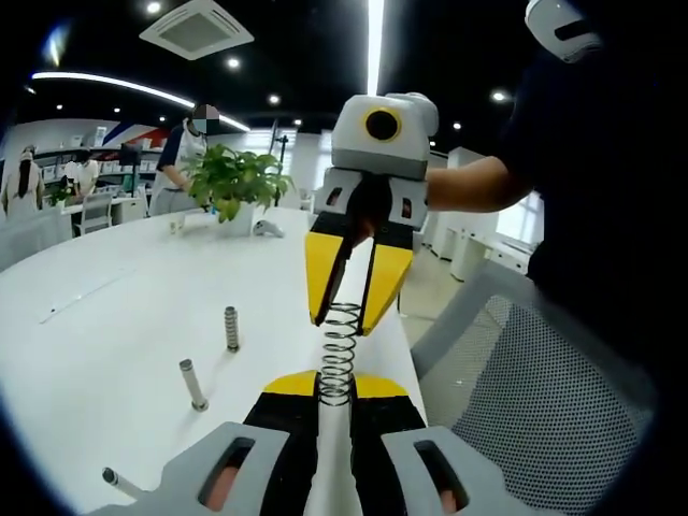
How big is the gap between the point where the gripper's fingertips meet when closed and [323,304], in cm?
4.5

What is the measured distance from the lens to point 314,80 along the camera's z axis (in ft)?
9.040

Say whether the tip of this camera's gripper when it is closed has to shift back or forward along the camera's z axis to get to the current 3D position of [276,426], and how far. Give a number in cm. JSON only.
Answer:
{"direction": "back", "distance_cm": 5.8}

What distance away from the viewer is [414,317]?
211.2cm

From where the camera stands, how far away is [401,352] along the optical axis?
0.291 meters

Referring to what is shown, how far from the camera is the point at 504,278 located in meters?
0.218

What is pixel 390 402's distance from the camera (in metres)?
0.073

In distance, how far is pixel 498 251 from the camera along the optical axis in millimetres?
2501

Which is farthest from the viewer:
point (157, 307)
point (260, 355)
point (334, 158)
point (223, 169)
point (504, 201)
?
point (223, 169)

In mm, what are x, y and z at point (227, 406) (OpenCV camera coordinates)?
(-104, 130, 162)

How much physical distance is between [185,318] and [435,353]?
1.177 ft

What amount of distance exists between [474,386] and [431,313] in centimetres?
218.9

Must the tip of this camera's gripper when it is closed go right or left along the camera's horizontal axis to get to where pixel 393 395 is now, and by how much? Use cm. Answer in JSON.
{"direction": "right", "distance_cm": 1.8}

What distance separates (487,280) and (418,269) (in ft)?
11.936

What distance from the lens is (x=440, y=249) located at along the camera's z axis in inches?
175.78

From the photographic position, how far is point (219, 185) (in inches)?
24.98

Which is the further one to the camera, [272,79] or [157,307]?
[272,79]

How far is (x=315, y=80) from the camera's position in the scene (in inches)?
108.39

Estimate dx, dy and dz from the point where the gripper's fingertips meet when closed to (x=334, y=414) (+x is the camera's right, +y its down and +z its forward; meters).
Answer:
(-0.009, 0.081, 0.067)

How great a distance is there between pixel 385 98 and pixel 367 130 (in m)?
0.032

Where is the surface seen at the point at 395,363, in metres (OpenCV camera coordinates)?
(0.070, 0.124, 0.266)

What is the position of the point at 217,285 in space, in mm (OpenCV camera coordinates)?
(-232, 36, 385)

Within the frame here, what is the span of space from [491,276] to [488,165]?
190mm

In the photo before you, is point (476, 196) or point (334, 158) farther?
point (476, 196)

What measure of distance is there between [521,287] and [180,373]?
1.257 ft

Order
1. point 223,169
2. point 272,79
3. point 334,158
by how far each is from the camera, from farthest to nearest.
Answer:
point 272,79 → point 223,169 → point 334,158

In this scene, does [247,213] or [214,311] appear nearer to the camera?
[214,311]
